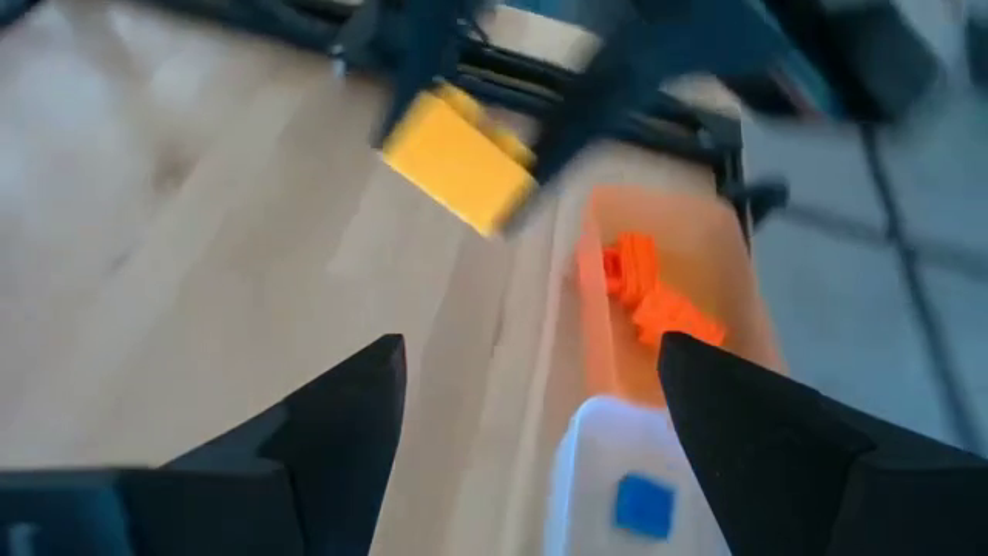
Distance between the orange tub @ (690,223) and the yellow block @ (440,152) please approximately 38cm
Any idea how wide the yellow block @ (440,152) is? approximately 2cm
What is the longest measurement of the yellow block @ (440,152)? approximately 4cm
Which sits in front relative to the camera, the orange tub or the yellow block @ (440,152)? the yellow block
